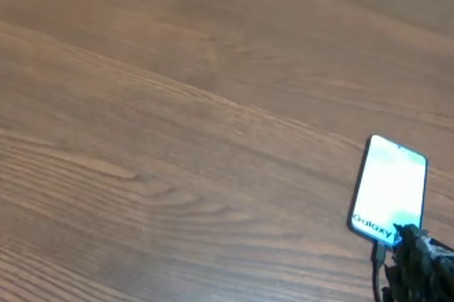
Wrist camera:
Prompt: check: width of the phone at <391, 187> < 20 centimetres? Format: JSON
Response: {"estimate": true}

